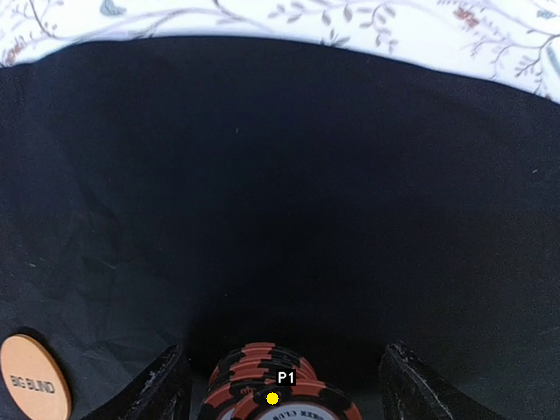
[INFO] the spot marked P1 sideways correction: 0.004 metres to the left
